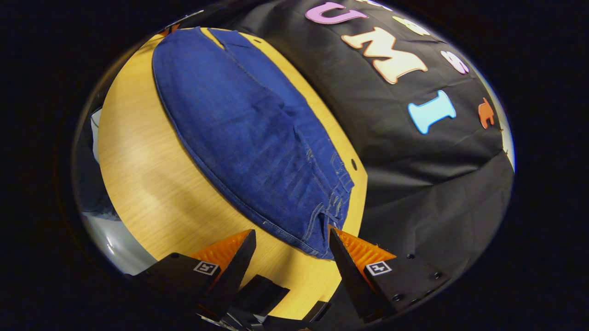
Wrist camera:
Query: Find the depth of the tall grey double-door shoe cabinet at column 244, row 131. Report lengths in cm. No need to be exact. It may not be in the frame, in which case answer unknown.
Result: unknown
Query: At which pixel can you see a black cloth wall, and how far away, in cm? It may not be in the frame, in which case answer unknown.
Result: column 414, row 160, 63 cm
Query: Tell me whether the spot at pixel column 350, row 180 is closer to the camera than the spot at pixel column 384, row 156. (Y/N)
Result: Y.
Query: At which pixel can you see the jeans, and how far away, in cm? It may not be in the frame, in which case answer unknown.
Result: column 244, row 133, 20 cm
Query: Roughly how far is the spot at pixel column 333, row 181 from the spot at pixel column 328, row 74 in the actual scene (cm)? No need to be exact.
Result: 64
